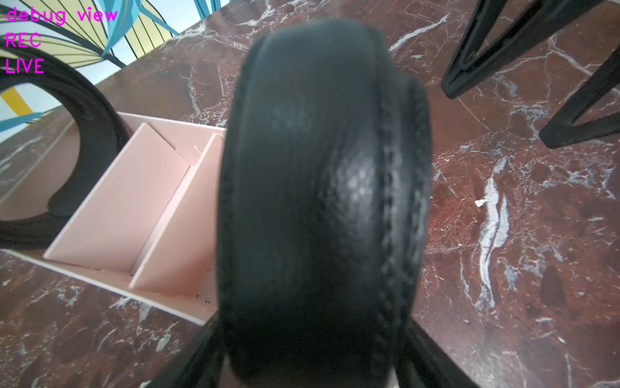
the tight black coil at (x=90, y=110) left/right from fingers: 18.1 centimeters to the left
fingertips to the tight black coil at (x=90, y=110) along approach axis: 12.7 centimeters
